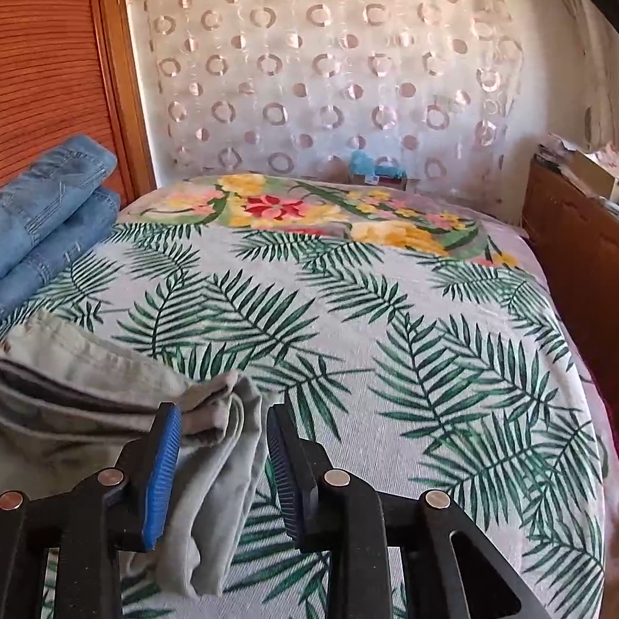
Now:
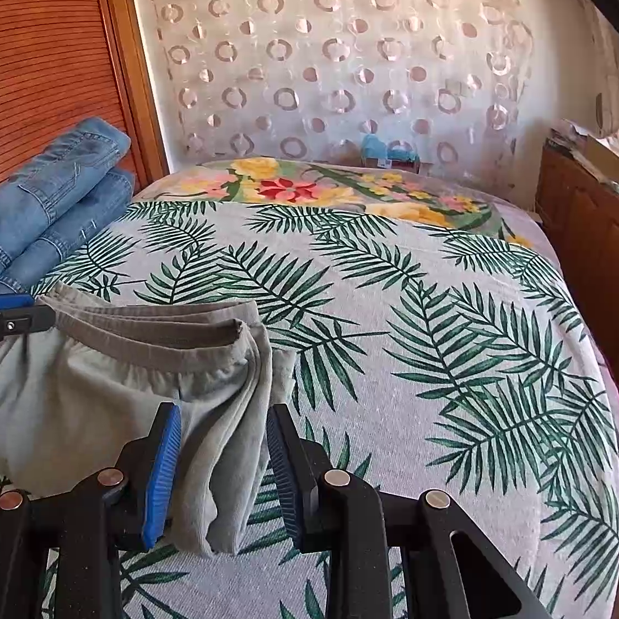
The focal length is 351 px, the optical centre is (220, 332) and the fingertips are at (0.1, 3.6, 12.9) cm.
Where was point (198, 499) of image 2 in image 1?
[181, 546]
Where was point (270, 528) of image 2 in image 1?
[253, 568]
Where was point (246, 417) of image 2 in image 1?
[230, 462]
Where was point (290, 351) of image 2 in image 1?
[274, 390]
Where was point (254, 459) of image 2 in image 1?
[238, 508]
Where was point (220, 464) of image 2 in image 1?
[202, 513]
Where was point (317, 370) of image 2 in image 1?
[301, 410]
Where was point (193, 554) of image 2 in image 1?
[178, 595]
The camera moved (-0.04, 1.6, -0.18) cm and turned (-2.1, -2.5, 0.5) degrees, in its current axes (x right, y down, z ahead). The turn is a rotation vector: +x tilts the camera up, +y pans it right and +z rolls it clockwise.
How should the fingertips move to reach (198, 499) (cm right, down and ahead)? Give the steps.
In image 1: (181, 546)
Lens distortion: too large to triangulate
Estimated depth ~ 13.5 cm
Right of the camera ~ -0.9 cm
Down from the camera ~ 7.0 cm
From the fingertips = (right, down, depth) - fingertips = (-0.9, 7.0, 13.5) - (0.1, 3.6, 12.9) = (-1.0, 3.4, 0.6) cm
Is that point where the fingertips would close? no
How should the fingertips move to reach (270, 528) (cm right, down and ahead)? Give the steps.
In image 1: (253, 568)
Lens distortion: too large to triangulate
Estimated depth ~ 14.3 cm
Right of the camera ~ 2.3 cm
Down from the camera ~ 9.1 cm
From the fingertips = (right, down, depth) - fingertips = (2.3, 9.1, 14.3) - (0.1, 3.6, 12.9) = (2.2, 5.5, 1.4) cm
Is that point where the fingertips would close? no
